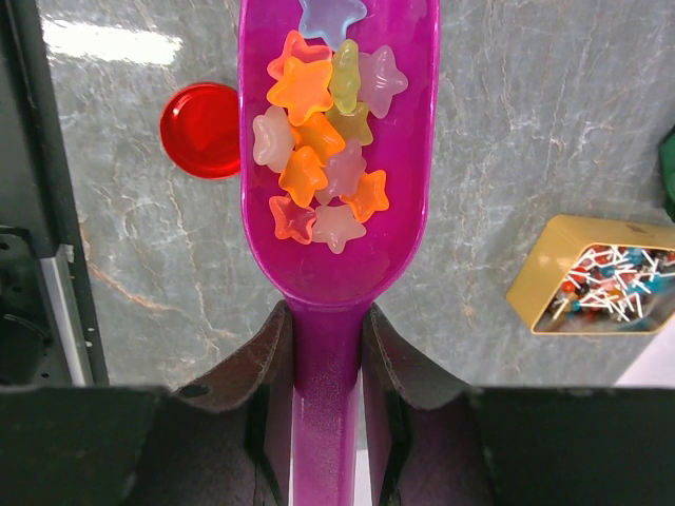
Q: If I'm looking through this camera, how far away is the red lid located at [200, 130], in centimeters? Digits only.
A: 27.4
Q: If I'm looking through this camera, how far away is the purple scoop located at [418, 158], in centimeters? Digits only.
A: 11.8
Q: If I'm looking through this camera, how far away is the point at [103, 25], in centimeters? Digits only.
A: 23.6
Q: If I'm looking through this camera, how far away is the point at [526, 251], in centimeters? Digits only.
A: 42.0
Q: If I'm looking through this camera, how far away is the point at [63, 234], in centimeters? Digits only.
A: 30.9
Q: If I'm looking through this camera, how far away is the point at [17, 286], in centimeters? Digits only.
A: 31.4
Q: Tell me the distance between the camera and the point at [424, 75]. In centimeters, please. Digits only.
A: 11.2
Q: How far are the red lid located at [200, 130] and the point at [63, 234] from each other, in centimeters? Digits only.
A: 13.9
